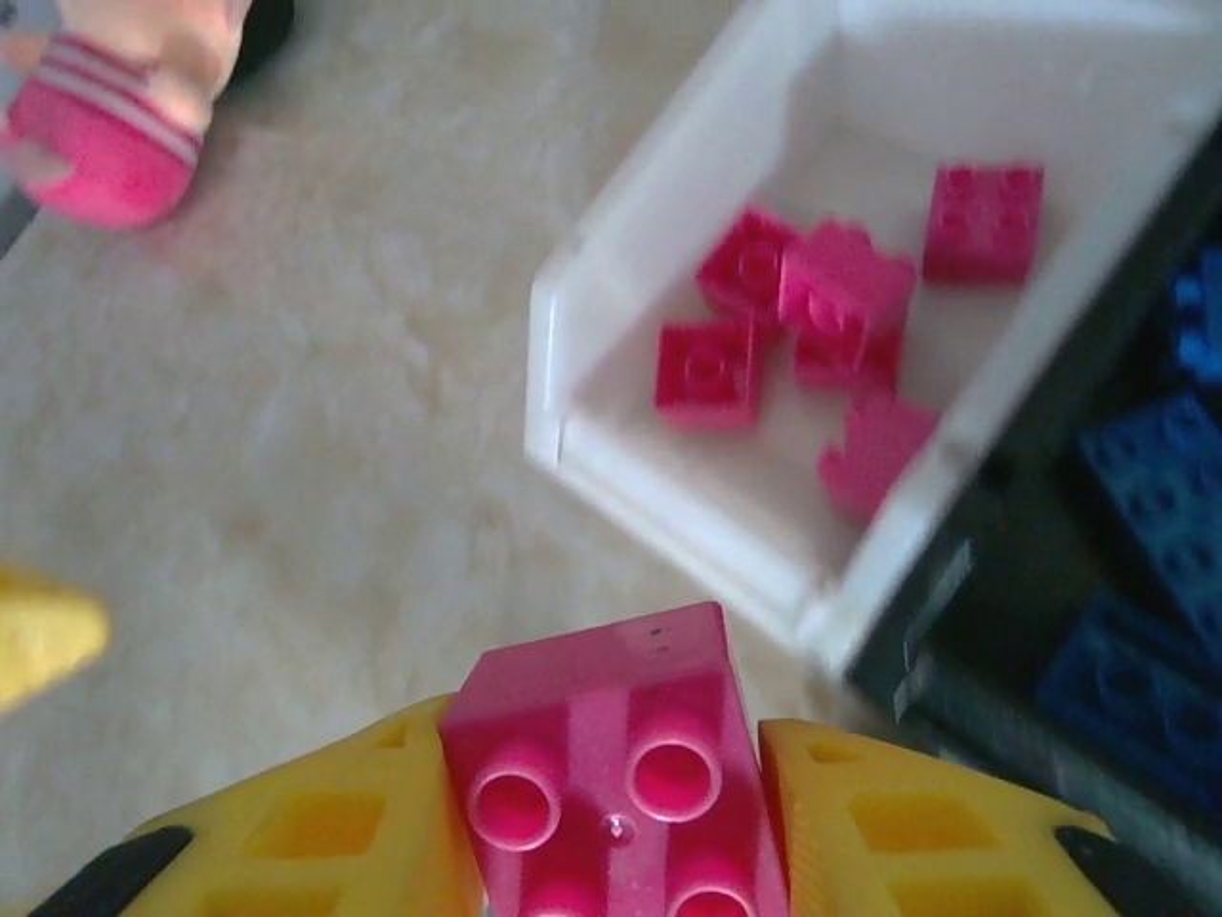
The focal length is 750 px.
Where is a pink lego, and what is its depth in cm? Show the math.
Pixel: (600, 753)
Edge pixels: (468, 821), (755, 756)
Size in pixels = √((755 − 468)² + (821 − 756)²) = 294 px
Real size ≈ 3.1 cm
Depth = focal length × real size / size in pixels = 750 × 3.1 / 294 = 7.9 cm
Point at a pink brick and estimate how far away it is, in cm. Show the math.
Pixel: (888, 430)
Edge pixels: (832, 502), (903, 403)
Size in pixels = √((903 − 832)² + (502 − 403)²) = 122 px
Real size ≈ 3.5 cm
Depth = focal length × real size / size in pixels = 750 × 3.5 / 122 = 21.5 cm
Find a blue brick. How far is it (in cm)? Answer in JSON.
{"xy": [1131, 686], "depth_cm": 18.6}
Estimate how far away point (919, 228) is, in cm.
25.8
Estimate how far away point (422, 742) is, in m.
0.080
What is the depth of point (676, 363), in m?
0.250
